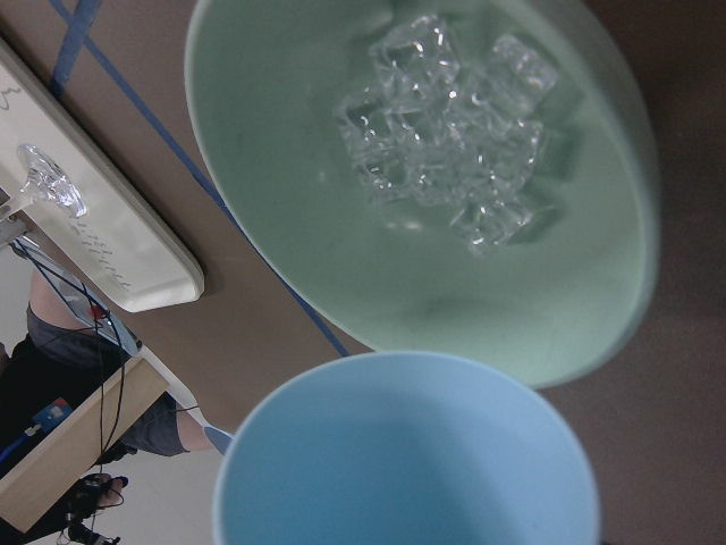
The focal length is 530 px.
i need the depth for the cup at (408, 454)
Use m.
0.17 m
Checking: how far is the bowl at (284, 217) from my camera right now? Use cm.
19 cm
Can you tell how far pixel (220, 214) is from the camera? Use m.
0.31 m
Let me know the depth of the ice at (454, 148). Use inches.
7 in
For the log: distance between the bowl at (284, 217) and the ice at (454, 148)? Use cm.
6 cm
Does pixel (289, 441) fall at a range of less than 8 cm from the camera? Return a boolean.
False
